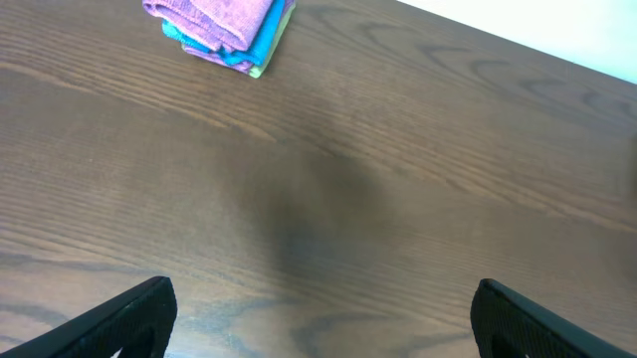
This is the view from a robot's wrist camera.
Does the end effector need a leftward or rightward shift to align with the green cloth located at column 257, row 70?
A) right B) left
B

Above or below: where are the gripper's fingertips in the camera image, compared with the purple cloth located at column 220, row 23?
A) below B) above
A

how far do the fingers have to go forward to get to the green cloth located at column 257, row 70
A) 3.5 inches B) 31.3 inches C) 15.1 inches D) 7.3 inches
C

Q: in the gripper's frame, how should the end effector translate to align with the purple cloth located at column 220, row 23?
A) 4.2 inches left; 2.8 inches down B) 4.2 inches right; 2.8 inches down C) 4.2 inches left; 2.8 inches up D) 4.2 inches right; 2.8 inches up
C

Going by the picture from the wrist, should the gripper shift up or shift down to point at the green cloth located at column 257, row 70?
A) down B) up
B

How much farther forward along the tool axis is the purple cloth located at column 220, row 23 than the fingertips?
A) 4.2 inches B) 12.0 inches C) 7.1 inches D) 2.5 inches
B

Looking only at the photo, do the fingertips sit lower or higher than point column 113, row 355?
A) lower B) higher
B

